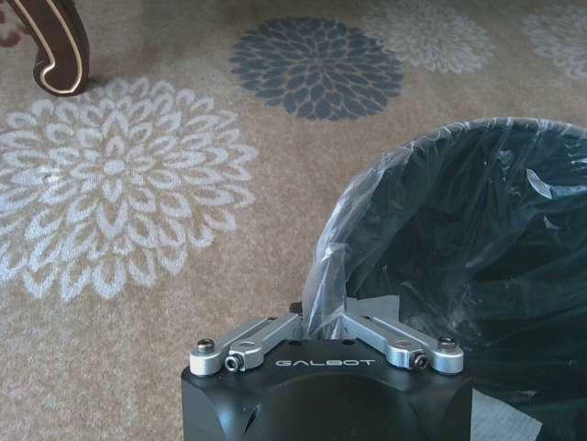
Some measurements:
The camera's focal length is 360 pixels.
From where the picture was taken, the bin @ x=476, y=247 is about 229 mm away.
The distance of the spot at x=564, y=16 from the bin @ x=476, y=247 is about 1208 mm.
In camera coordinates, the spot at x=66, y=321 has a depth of 436 mm.
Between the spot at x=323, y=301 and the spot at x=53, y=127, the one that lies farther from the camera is the spot at x=53, y=127.
